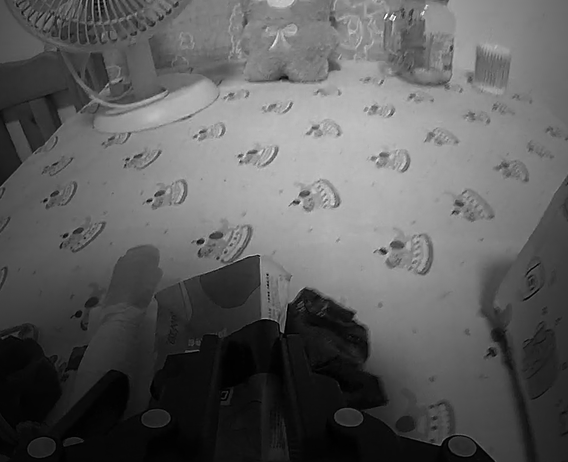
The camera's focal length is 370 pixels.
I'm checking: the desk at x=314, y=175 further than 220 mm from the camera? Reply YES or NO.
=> YES
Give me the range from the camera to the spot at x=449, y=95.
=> Roughly 441 mm
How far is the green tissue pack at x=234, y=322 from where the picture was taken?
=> Roughly 126 mm
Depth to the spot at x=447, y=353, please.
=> Roughly 168 mm
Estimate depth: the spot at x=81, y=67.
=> Roughly 548 mm
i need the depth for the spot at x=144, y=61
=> Roughly 418 mm
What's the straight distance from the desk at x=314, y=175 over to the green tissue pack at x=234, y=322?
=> Roughly 191 mm
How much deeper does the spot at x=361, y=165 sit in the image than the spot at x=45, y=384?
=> Roughly 168 mm
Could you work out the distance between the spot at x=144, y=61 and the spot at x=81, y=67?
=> Roughly 237 mm
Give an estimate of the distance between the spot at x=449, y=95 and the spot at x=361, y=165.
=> Roughly 245 mm
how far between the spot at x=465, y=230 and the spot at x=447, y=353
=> Roughly 102 mm
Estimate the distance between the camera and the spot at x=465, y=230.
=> Roughly 236 mm
